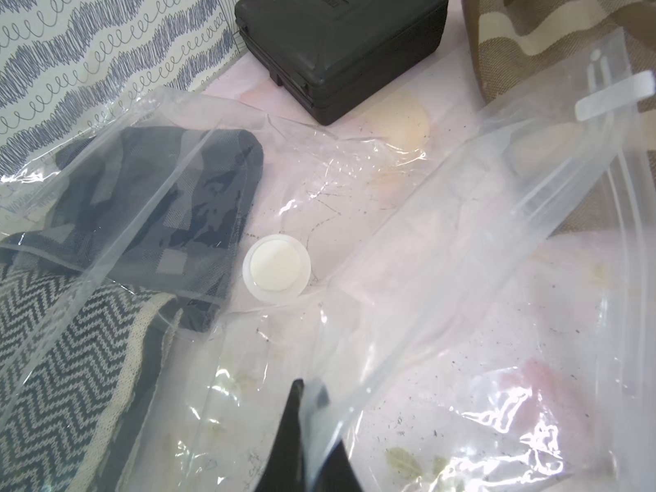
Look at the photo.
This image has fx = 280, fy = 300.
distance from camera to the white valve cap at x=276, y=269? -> Roughly 26.3 cm.
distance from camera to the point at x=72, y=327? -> Roughly 23.5 cm.
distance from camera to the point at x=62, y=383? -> Roughly 22.0 cm.
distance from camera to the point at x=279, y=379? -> Roughly 24.2 cm.
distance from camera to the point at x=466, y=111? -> Roughly 31.8 cm.
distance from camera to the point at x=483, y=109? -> Roughly 30.9 cm.
